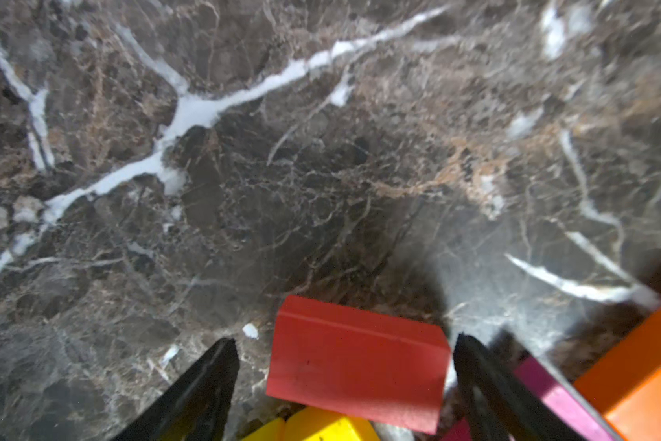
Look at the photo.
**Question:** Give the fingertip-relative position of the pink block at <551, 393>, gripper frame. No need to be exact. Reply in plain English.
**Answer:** To bring the fingertips to the pink block at <551, 393>, the gripper must move 68 millimetres to the right, 3 millimetres down and 13 millimetres back.

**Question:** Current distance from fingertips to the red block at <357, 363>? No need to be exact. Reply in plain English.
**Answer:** Measured from the fingertips, the red block at <357, 363> is 7 millimetres away.

